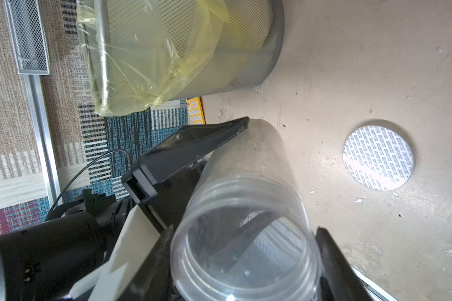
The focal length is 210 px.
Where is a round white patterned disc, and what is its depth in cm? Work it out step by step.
Position in the image: (377, 154)
Edges: (364, 185), (392, 130)
Span in the image = √((392 − 364)² + (185 − 130)²) = 62 px
True span ≈ 8.4 cm
Distance from the camera = focal length × true span / span in the image = 210 × 8.4 / 62 = 28.5 cm
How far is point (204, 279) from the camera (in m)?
0.088
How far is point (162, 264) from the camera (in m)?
0.079
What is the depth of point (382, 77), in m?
0.264
